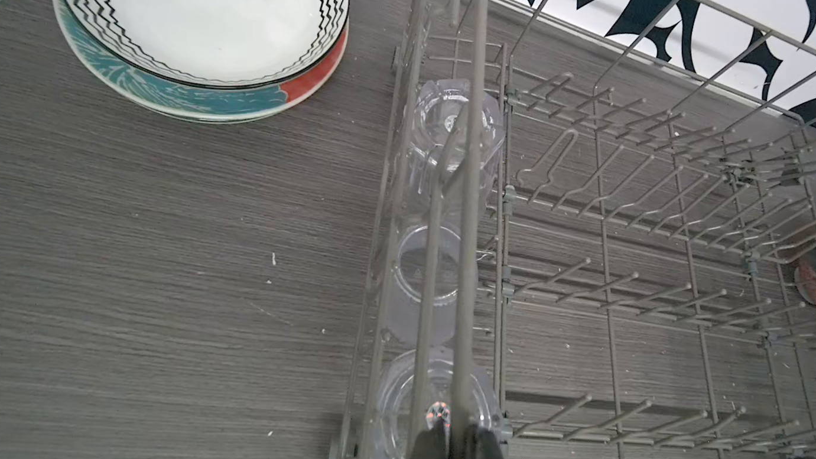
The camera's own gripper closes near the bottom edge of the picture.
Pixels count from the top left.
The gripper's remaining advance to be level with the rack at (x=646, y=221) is 356 mm.
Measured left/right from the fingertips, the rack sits 234 mm right.
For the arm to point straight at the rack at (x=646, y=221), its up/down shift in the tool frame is 111 mm down.
